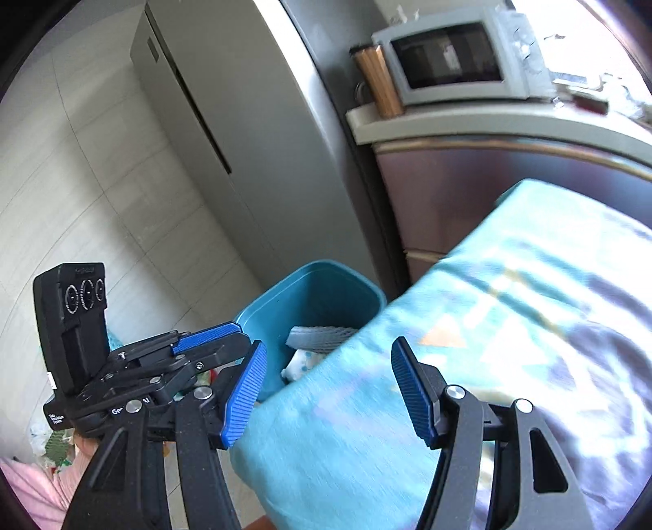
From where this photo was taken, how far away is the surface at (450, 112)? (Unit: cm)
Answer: 37.5
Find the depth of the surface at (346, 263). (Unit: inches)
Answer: 30.9
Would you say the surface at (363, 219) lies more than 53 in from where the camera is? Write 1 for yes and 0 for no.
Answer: 0
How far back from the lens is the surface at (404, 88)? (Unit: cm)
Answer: 51.5
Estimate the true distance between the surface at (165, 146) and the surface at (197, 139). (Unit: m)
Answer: 0.366
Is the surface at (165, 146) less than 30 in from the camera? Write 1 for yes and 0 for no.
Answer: 0
